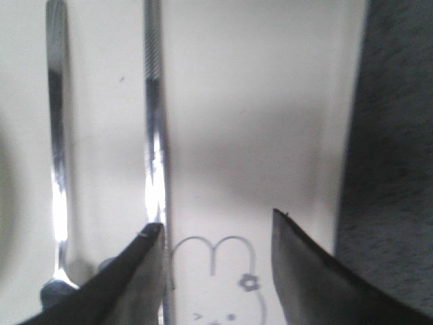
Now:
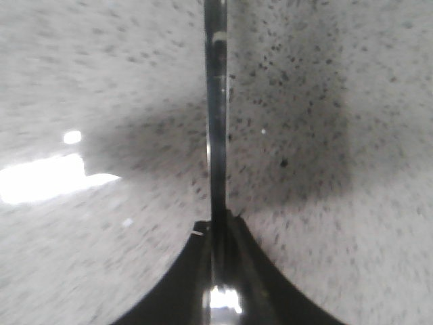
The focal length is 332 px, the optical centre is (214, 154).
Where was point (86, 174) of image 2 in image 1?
out of view
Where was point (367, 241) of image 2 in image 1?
out of view
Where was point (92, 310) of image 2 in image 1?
out of view
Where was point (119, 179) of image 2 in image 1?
out of view
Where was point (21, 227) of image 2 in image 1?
out of view
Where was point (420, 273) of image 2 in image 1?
out of view
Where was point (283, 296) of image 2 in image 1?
on the gripper
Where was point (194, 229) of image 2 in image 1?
on the gripper
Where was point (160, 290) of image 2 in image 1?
on the gripper
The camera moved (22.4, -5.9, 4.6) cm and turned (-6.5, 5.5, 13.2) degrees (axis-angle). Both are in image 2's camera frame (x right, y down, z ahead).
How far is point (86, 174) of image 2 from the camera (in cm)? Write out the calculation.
In image 1: out of view, so can't triangulate
Depth by eye ≈ 14.0 cm
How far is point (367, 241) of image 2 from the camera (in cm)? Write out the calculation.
In image 1: out of view, so can't triangulate
Depth by eye ≈ 16.2 cm
